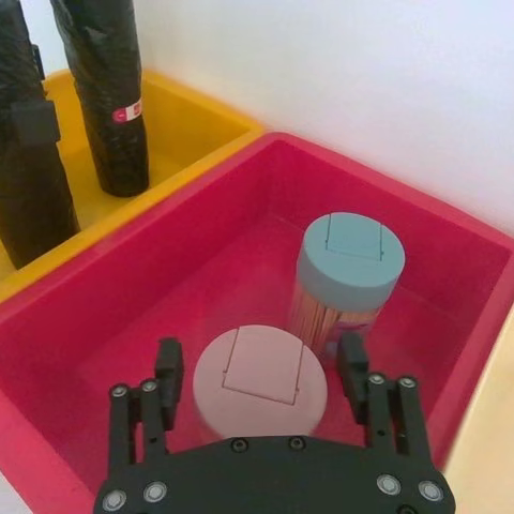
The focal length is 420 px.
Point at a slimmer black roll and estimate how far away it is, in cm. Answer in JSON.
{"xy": [112, 96], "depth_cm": 27.4}
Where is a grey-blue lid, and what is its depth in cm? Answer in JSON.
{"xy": [352, 262], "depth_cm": 19.3}
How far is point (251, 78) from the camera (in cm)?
30.4
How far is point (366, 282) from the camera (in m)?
0.186
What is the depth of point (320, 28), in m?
0.252
